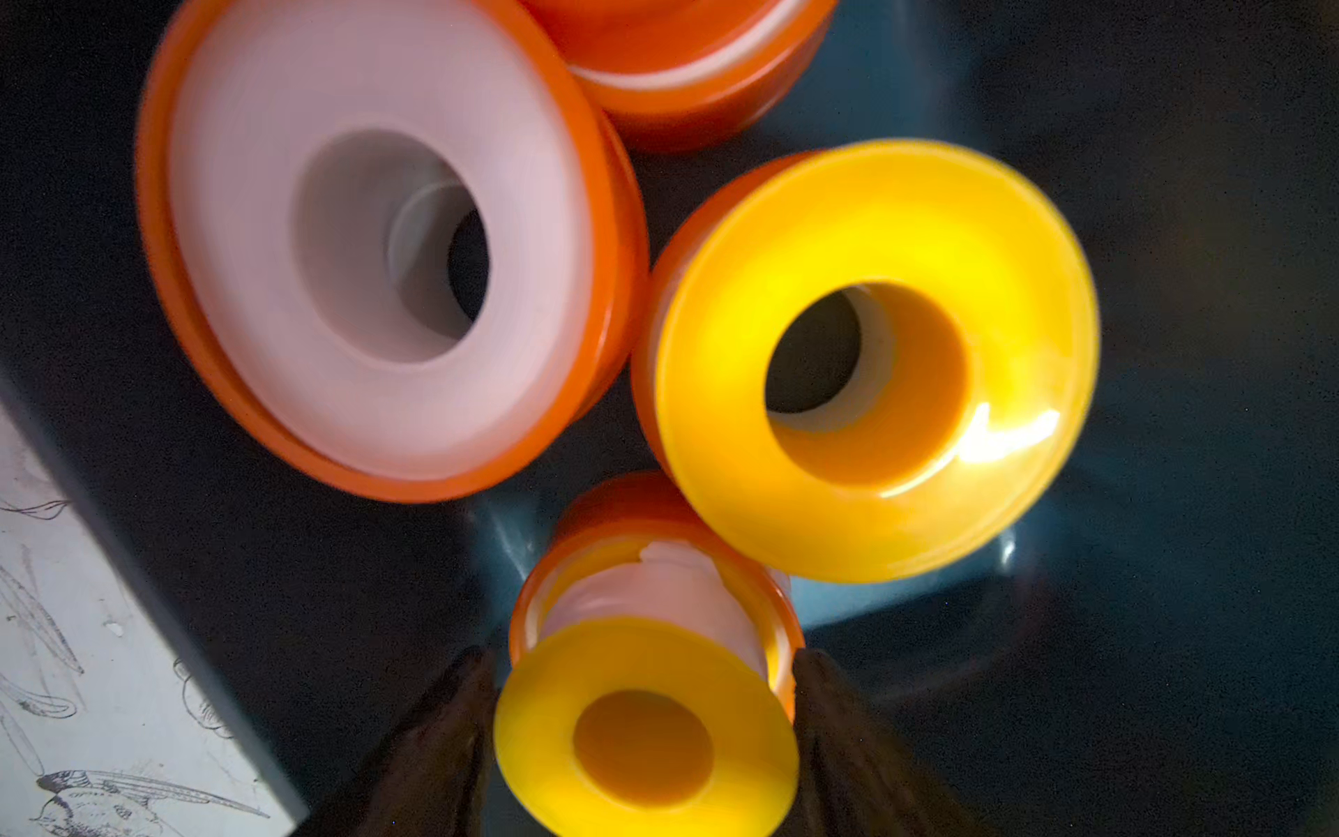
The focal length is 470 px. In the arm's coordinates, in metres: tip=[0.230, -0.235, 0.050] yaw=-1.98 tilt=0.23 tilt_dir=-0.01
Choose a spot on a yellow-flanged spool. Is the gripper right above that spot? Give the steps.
Yellow-flanged spool: pixel (645, 733)
Where the gripper would land: (648, 676)
Offset right in the picture ≈ 0.000 m
Offset up in the picture ≈ -0.009 m
Picture right, in the arm's axes = (cos(yaw), sin(yaw)) = (cos(-1.98), sin(-1.98)) = (-0.398, -0.917)
Picture up, in the arm's axes = (-sin(yaw), cos(yaw)) = (0.917, -0.398)
Move = offset right × picture right + offset up × picture up = 0.000 × (-0.398, -0.917) + (-0.009) × (0.917, -0.398) = (-0.008, 0.004) m
New position = tip + move = (0.230, -0.235) + (-0.008, 0.004) = (0.222, -0.231) m
Length of the move = √((-0.008)² + 0.004²) = 0.009 m
Lined up (within 0.02 m)? 0.009 < 0.02, so yes
